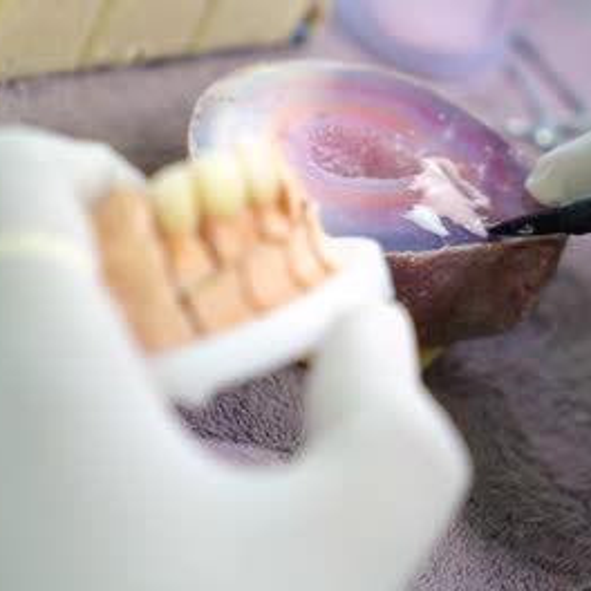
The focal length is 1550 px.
Question: camera to the white plaster tooth near 175,200 distance pls
1: 588 mm 2: 284 mm 3: 137 mm
Answer: 2

Question: Is the spot at pixel 128,133 nearer the camera than the spot at pixel 191,305, or is it the reverse?
1: the spot at pixel 191,305 2: the spot at pixel 128,133
Answer: 1

Question: Check: the spot at pixel 390,477 nearer than 570 mm to camera?
1: No 2: Yes
Answer: 2

Question: What is the Euclidean distance between the white plaster tooth near 175,200 and the spot at pixel 128,133?
1: 177 mm 2: 1257 mm 3: 341 mm 4: 654 mm
Answer: 1

Question: If you measured straight from the spot at pixel 390,477 to the spot at pixel 34,92 with a ruler, what would you get?
1: 515 mm 2: 337 mm 3: 145 mm 4: 221 mm
Answer: 4

Question: How far does the spot at pixel 34,92 lie from the point of view of this shot?
1: 453 mm 2: 639 mm
Answer: 1

